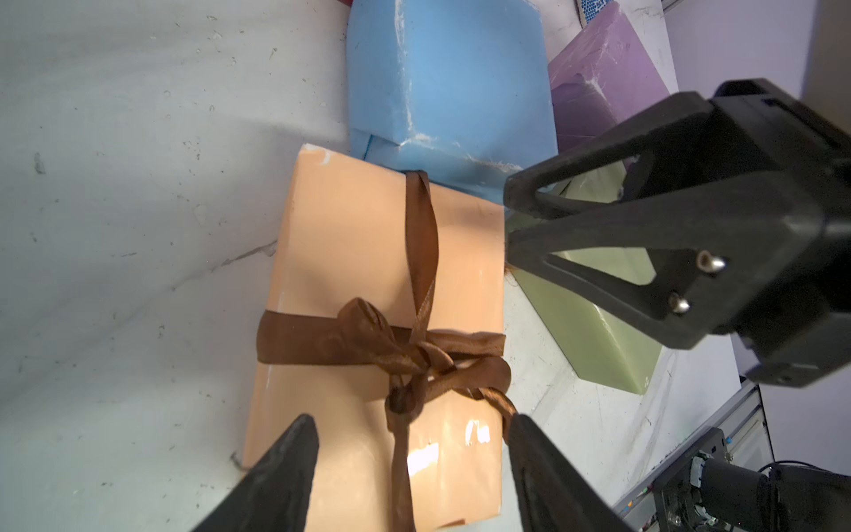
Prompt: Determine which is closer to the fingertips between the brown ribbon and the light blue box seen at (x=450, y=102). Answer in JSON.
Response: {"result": "brown ribbon"}

